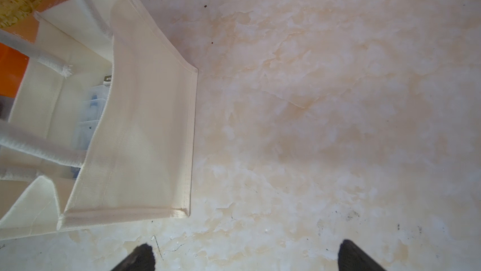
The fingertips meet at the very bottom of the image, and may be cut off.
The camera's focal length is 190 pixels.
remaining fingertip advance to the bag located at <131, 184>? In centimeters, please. Estimated 10.3 cm.
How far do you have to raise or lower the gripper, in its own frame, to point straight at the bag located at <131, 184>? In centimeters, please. The gripper should go 3.7 cm down.
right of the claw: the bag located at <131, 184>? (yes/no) No.
